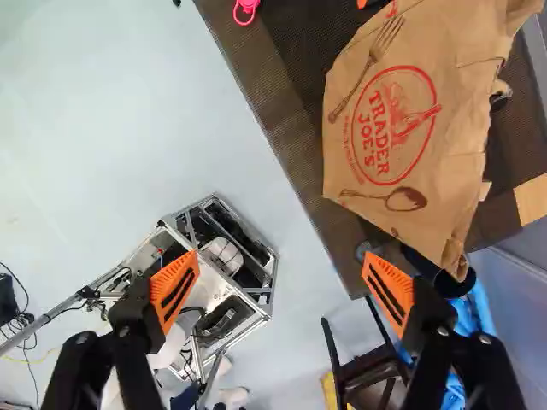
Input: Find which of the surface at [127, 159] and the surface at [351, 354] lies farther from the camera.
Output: the surface at [351, 354]
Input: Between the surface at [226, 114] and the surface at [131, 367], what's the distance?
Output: approx. 118.5 centimetres
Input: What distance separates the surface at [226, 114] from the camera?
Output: approx. 108.8 centimetres
